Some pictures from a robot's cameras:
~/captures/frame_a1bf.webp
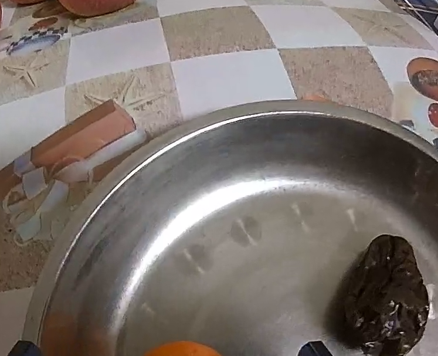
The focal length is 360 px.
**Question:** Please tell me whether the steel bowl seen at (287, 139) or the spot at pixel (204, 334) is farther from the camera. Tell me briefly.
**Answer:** It would be the steel bowl seen at (287, 139).

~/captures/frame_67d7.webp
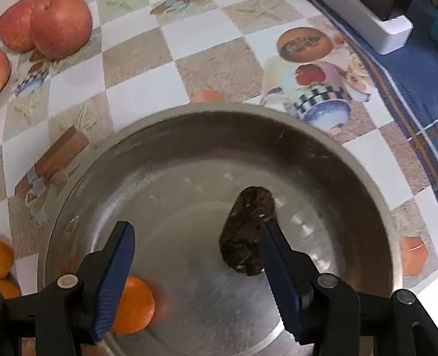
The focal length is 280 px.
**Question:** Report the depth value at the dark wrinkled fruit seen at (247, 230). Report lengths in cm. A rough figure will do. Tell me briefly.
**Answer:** The dark wrinkled fruit seen at (247, 230) sits about 16 centimetres away.

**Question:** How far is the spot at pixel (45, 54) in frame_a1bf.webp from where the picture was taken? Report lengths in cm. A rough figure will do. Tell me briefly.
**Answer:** It's roughly 23 centimetres from the lens.

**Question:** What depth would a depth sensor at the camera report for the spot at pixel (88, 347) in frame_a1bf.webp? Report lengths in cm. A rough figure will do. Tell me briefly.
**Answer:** Somewhere near 13 centimetres.

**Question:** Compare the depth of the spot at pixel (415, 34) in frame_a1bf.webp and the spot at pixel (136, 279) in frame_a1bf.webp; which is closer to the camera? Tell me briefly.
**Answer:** The spot at pixel (136, 279) in frame_a1bf.webp is closer to the camera.

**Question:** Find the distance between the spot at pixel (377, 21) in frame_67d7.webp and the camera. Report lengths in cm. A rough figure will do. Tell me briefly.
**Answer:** It's roughly 20 centimetres from the lens.

